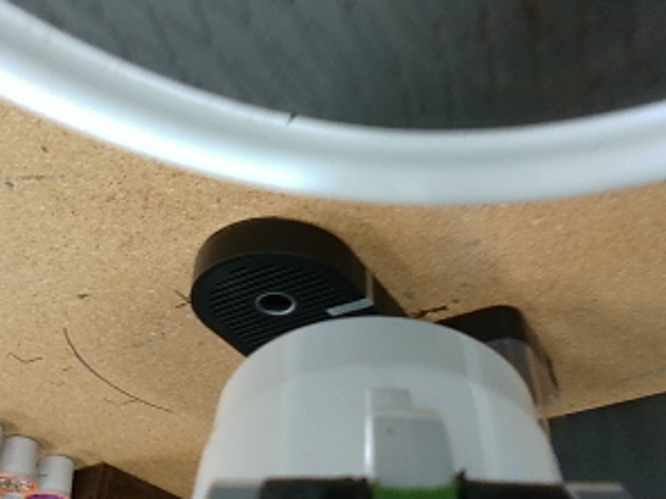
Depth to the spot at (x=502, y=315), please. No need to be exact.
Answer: 524 millimeters
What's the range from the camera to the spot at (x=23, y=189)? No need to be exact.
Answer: 434 millimeters
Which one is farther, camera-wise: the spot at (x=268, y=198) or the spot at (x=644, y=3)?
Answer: the spot at (x=268, y=198)
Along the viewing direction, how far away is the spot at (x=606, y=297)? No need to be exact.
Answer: 521 millimeters
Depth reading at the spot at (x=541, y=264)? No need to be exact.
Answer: 490 millimeters
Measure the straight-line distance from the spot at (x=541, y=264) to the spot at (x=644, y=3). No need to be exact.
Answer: 369 millimeters
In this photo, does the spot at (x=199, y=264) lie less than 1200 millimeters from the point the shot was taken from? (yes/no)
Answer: yes
